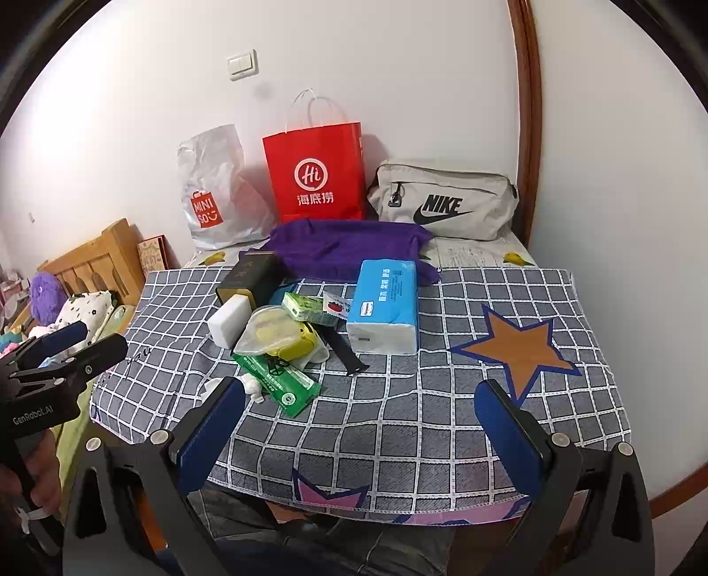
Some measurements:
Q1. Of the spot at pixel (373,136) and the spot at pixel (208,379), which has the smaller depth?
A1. The spot at pixel (208,379)

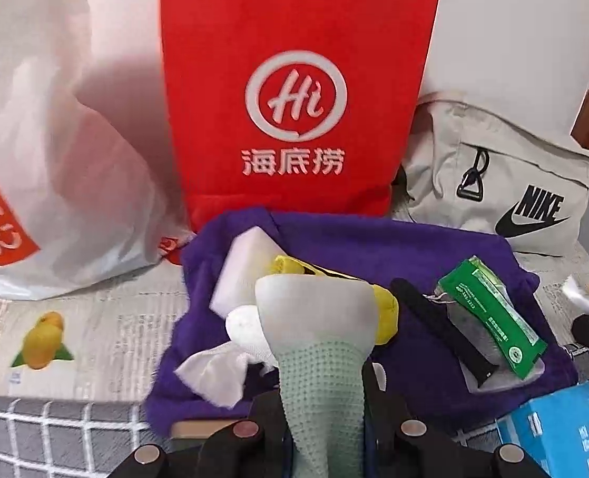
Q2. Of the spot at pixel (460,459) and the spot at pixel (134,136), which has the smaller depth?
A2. The spot at pixel (460,459)

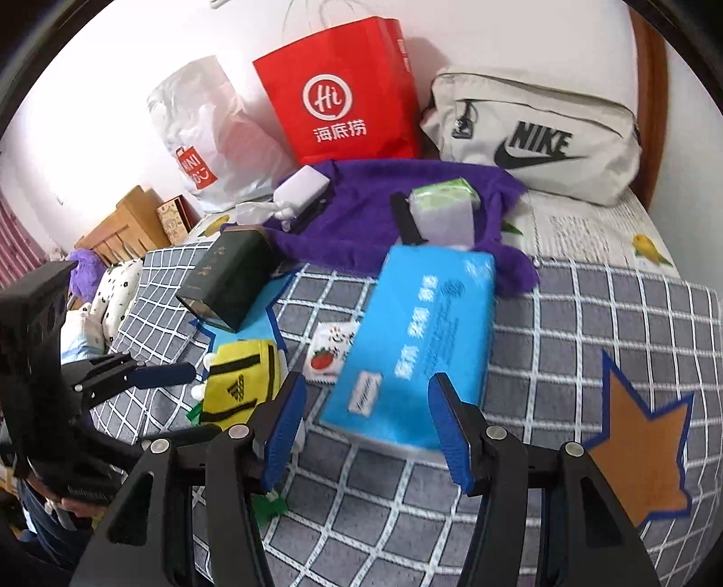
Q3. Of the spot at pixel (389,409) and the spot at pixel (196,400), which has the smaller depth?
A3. The spot at pixel (389,409)

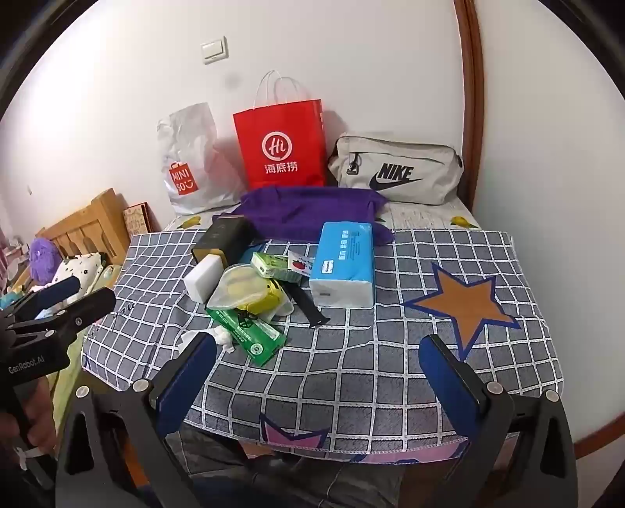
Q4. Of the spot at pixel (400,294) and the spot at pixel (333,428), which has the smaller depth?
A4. The spot at pixel (333,428)

